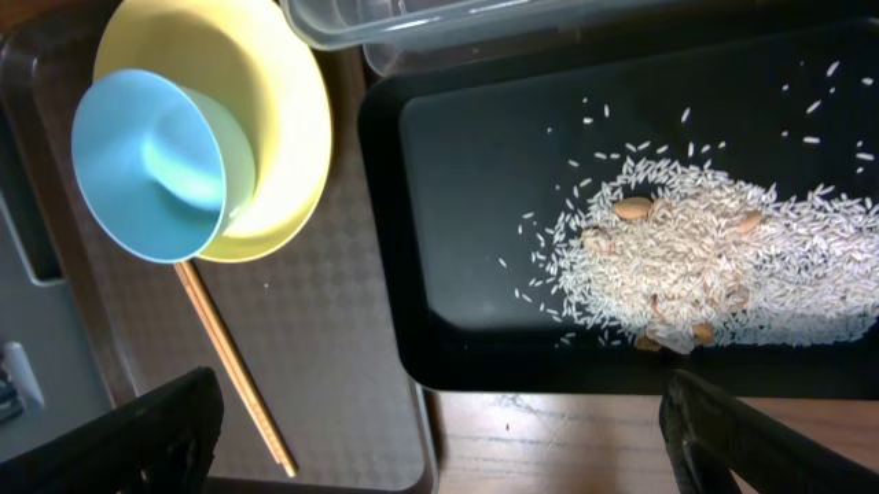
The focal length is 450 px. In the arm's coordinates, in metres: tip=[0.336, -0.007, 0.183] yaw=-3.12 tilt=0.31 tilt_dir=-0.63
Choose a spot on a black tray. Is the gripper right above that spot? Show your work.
Black tray: at (464, 157)
Where the gripper would land: (513, 229)
Gap right in the picture ≈ -0.031 m
Gap up in the picture ≈ 0.043 m
Picture right, in the arm's axes = (cos(yaw), sin(yaw)) = (cos(-3.12), sin(-3.12)) = (-1.000, -0.022)
Picture up, in the arm's axes = (-sin(yaw), cos(yaw)) = (0.022, -1.000)
Move = gap right × picture right + gap up × picture up = -0.031 × (-1.000, -0.022) + 0.043 × (0.022, -1.000) = (0.032, -0.042) m
Target = tip + move = (0.336, -0.007) + (0.032, -0.042) = (0.368, -0.049) m
Length of the move = √(0.032² + (-0.042)²) = 0.053 m
Lined up (within 0.02 m)? 0.053 ≥ 0.02, so no
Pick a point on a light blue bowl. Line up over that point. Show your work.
Light blue bowl: at (162, 155)
Where the gripper would land: (513, 229)
Gap right in the picture ≈ -0.256 m
Gap up in the picture ≈ 0.041 m
Picture right, in the arm's axes = (cos(yaw), sin(yaw)) = (cos(-3.12), sin(-3.12)) = (-1.000, -0.022)
Picture up, in the arm's axes = (-sin(yaw), cos(yaw)) = (0.022, -1.000)
Move = gap right × picture right + gap up × picture up = -0.256 × (-1.000, -0.022) + 0.041 × (0.022, -1.000) = (0.257, -0.035) m
Target = tip + move = (0.336, -0.007) + (0.257, -0.035) = (0.593, -0.042) m
Length of the move = √(0.257² + (-0.035)²) = 0.259 m
Lined up before the move (within 0.02 m)? 0.259 ≥ 0.02, so no
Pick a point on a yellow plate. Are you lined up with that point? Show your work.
Yellow plate: at (221, 45)
Where the gripper would land: (513, 229)
Gap right in the picture ≈ -0.195 m
Gap up in the picture ≈ 0.113 m
Picture right, in the arm's axes = (cos(yaw), sin(yaw)) = (cos(-3.12), sin(-3.12)) = (-1.000, -0.022)
Picture up, in the arm's axes = (-sin(yaw), cos(yaw)) = (0.022, -1.000)
Move = gap right × picture right + gap up × picture up = -0.195 × (-1.000, -0.022) + 0.113 × (0.022, -1.000) = (0.197, -0.109) m
Target = tip + move = (0.336, -0.007) + (0.197, -0.109) = (0.533, -0.116) m
Length of the move = √(0.197² + (-0.109)²) = 0.225 m
Lined up (within 0.02 m)? 0.225 ≥ 0.02, so no
